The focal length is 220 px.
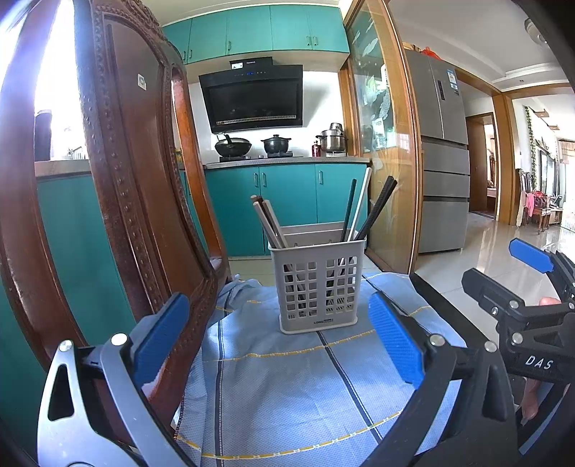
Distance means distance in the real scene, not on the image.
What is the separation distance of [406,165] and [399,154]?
0.106m

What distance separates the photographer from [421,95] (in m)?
1.270

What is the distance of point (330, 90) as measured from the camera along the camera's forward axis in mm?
1881

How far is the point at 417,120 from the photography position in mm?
926

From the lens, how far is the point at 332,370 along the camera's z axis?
10.74 inches

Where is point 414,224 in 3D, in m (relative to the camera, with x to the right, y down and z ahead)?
(0.759, -0.048, 1.071)

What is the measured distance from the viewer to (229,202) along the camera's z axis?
1.628 m

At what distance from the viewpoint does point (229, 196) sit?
161.7 centimetres

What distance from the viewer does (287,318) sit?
333 mm

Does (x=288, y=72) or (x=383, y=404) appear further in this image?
(x=288, y=72)

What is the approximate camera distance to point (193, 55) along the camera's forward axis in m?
1.329

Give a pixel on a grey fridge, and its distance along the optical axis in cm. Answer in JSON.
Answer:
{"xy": [442, 151], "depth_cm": 138.0}

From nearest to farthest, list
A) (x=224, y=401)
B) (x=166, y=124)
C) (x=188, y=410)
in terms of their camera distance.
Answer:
1. (x=188, y=410)
2. (x=224, y=401)
3. (x=166, y=124)

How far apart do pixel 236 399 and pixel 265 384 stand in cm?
4.7

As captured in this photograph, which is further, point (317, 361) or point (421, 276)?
point (421, 276)

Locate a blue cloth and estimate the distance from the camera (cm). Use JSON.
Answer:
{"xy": [288, 388], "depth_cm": 24.7}

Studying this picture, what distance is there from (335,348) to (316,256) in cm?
16.0

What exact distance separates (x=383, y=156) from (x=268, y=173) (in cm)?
84.4

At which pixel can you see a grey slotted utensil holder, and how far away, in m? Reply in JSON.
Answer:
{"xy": [316, 287], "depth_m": 0.318}

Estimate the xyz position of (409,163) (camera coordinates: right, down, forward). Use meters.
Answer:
(0.736, -0.386, 1.047)

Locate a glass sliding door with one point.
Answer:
[388,144]
